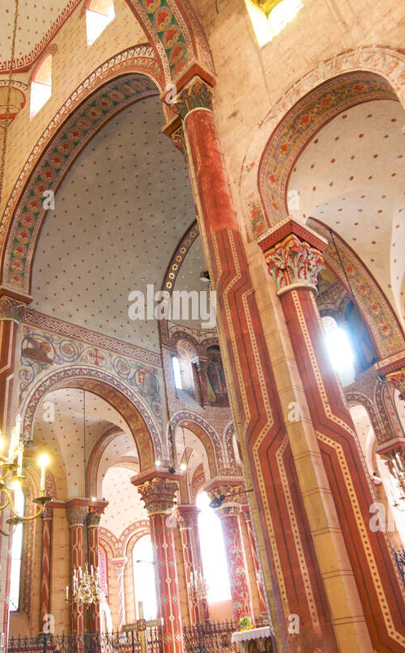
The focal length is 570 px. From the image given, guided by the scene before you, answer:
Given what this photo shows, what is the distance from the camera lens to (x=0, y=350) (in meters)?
11.2

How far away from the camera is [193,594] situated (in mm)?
14591

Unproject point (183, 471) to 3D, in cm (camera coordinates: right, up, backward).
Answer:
(-59, -440, -1712)

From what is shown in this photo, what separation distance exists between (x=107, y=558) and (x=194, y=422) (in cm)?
998

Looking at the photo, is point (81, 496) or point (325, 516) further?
point (81, 496)

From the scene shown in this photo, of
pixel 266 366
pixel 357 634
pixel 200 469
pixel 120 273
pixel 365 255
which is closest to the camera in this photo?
pixel 357 634

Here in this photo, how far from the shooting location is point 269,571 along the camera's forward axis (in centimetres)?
514

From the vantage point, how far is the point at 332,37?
22.8 feet

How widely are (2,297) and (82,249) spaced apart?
2485 mm

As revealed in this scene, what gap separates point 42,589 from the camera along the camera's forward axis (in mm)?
15276

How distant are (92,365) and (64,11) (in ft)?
27.8

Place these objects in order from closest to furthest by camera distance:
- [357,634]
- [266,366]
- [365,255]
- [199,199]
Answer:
[357,634]
[266,366]
[199,199]
[365,255]

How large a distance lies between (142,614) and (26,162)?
950cm

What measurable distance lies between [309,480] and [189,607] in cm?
1087

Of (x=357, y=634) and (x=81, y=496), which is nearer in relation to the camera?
(x=357, y=634)

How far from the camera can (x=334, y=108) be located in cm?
718

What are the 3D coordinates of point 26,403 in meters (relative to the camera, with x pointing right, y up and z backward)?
(-3.66, -1.61, -11.63)

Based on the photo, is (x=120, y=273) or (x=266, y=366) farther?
(x=120, y=273)

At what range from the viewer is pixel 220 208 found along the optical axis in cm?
700

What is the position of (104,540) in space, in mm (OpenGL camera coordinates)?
(-3900, -8540, -22337)

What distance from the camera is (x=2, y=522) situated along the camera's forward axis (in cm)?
891

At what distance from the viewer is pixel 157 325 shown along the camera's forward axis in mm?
15840

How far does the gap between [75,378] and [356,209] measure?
701cm
